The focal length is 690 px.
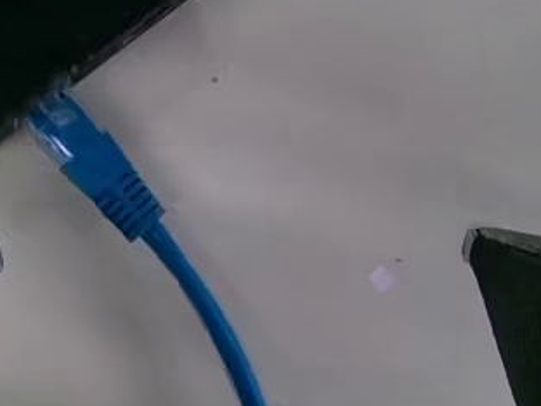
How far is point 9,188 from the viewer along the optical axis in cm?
13.1

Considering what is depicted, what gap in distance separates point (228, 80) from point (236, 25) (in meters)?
0.013

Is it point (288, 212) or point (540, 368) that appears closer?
point (540, 368)

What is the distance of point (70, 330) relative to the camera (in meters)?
0.130

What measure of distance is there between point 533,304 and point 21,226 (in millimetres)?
91

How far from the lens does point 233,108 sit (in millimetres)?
149

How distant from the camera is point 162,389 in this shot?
13.6 centimetres

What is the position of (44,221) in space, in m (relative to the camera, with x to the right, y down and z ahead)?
(-0.045, 0.004, 0.132)

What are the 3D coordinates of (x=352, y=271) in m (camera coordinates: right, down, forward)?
(0.017, 0.015, 0.152)

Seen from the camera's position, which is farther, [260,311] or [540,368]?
[260,311]

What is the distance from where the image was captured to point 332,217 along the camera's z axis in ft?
0.503

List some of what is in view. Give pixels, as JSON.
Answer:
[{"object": "blue Ethernet cable", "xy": [231, 353]}]

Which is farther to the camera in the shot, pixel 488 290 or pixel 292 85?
pixel 292 85

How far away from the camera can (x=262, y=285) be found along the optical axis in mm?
144

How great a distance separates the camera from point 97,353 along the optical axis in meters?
0.131

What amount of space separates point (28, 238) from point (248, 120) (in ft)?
0.174

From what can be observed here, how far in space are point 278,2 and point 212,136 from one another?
0.034 metres

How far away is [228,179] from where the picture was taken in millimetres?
146
